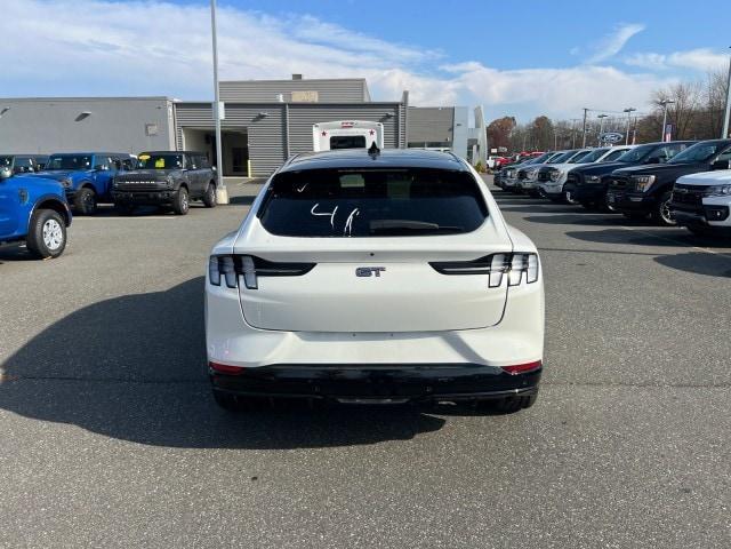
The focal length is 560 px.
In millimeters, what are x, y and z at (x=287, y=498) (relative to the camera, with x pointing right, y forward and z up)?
(-398, 2869, -1137)

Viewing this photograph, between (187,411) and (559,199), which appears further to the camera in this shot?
(559,199)

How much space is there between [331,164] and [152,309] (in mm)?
3494

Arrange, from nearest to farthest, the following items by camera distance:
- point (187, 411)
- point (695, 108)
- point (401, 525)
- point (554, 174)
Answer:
1. point (401, 525)
2. point (187, 411)
3. point (554, 174)
4. point (695, 108)

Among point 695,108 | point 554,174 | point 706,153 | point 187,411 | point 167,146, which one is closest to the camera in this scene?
point 187,411

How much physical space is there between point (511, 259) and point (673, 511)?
1437mm

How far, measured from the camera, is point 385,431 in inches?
139

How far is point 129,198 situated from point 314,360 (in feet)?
47.9

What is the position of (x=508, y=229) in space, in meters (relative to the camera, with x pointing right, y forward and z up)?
(0.84, 3.29, 0.26)

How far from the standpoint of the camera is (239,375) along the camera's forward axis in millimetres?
3016

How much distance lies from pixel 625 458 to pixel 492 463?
760mm

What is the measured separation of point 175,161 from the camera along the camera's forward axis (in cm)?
1702

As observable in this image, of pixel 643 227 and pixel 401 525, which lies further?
pixel 643 227

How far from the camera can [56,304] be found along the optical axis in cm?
641

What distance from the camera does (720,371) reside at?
14.4 feet

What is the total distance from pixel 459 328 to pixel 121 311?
4.45 meters

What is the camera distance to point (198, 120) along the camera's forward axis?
119 ft

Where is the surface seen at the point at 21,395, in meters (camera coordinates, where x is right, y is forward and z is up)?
(-2.48, 4.05, -0.87)

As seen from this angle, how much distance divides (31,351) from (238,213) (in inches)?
510

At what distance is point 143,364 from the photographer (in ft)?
15.1

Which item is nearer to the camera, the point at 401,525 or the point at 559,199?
the point at 401,525

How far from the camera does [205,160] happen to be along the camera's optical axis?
18750 millimetres

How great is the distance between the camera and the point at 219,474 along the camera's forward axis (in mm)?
3080
